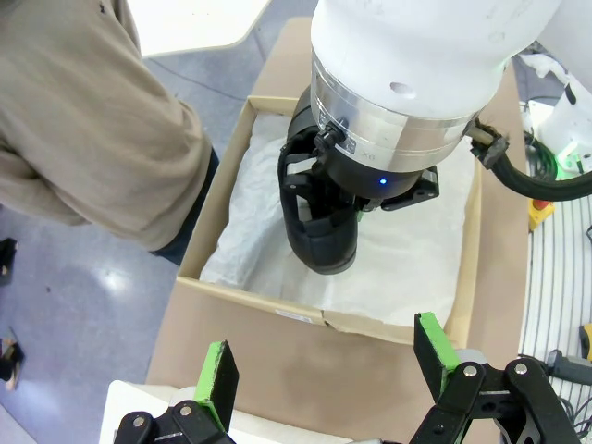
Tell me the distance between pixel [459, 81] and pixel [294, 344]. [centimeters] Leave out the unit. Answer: 45.8
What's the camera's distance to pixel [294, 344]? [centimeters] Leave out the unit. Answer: 49.6
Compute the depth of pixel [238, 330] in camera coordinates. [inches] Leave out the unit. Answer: 20.3
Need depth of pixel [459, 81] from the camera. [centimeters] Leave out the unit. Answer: 9.8
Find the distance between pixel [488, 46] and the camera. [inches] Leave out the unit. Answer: 3.1
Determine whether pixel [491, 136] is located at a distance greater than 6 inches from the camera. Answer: yes
